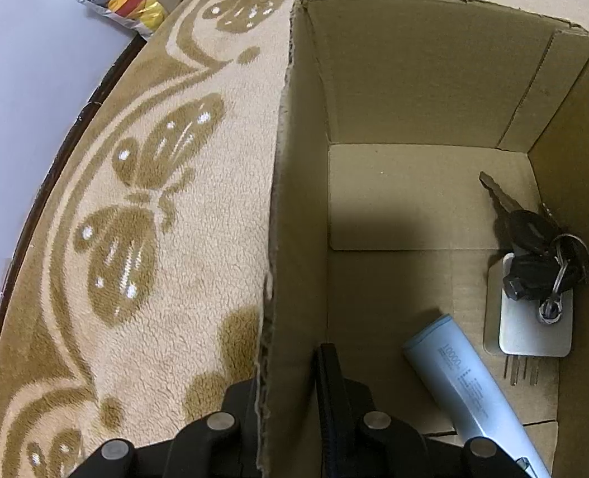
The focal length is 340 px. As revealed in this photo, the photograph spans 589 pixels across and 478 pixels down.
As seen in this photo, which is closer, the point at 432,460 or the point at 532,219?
the point at 432,460

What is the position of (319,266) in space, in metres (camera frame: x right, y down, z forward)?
(0.011, 0.011, 0.143)

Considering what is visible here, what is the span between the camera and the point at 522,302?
136 millimetres

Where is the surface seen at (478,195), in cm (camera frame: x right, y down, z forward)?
(10.7, -2.7, 18.0)

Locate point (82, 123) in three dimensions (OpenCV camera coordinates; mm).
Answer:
(-693, -396, 940)

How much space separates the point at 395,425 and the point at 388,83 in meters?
0.146

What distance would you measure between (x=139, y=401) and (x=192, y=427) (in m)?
0.156

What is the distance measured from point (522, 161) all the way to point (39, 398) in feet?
1.352

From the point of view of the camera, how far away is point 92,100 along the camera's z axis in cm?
94.9

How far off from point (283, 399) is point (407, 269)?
0.389 feet

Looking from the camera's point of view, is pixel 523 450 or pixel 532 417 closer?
pixel 523 450

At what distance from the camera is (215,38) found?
308 millimetres

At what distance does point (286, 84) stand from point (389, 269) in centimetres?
11.5

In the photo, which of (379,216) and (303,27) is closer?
(303,27)

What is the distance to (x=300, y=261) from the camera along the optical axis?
0.102 metres

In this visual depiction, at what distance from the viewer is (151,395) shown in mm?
189

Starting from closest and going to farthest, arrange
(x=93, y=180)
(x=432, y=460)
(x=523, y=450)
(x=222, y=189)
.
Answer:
(x=432, y=460)
(x=523, y=450)
(x=222, y=189)
(x=93, y=180)

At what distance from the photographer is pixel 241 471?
2.44 inches

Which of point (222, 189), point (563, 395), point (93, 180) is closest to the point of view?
point (563, 395)

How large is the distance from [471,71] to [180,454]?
0.595 feet

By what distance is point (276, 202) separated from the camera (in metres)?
0.081

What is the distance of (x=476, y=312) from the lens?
16.0cm

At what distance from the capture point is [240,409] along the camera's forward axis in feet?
0.263
